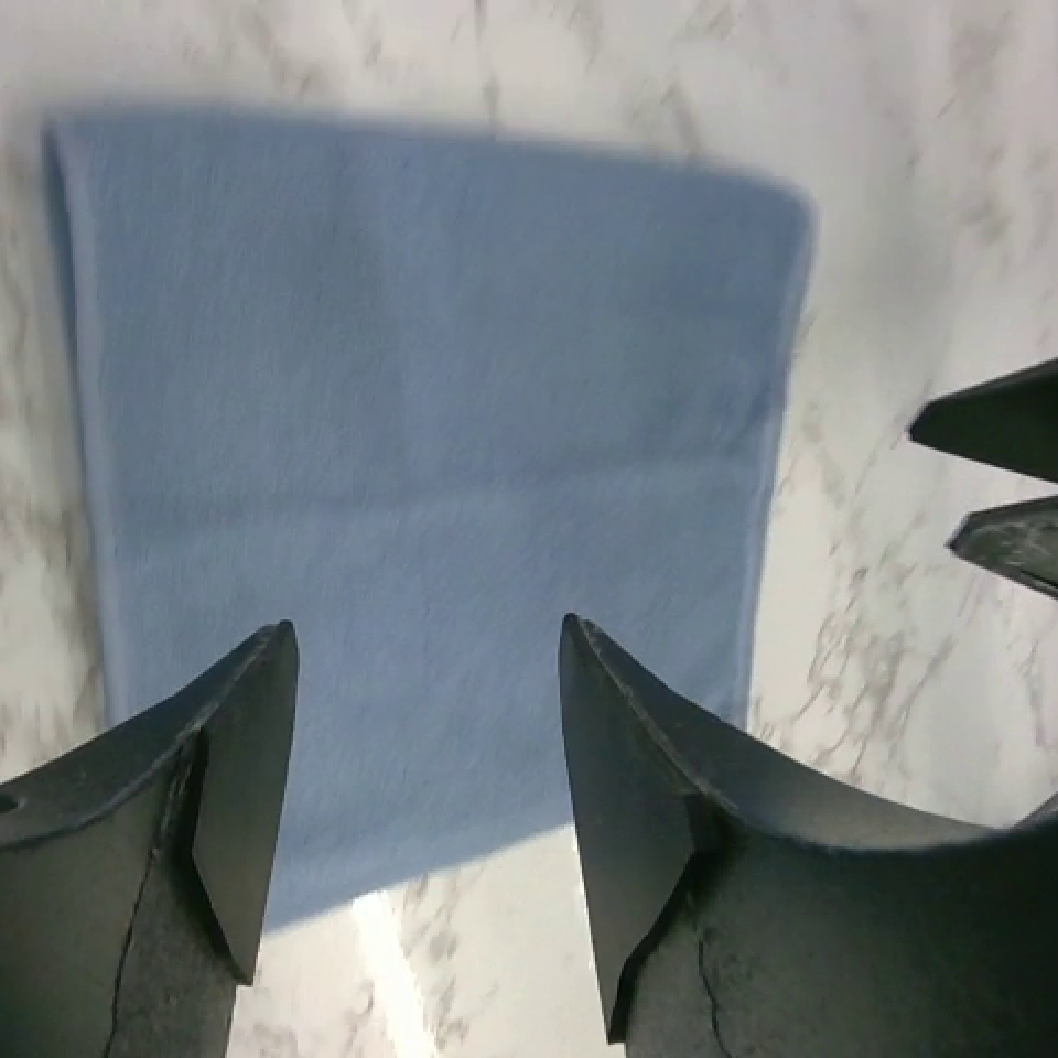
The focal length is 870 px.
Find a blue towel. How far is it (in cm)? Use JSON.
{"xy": [428, 395], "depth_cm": 26.8}
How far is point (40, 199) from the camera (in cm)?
20.5
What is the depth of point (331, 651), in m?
0.269
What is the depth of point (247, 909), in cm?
11.2
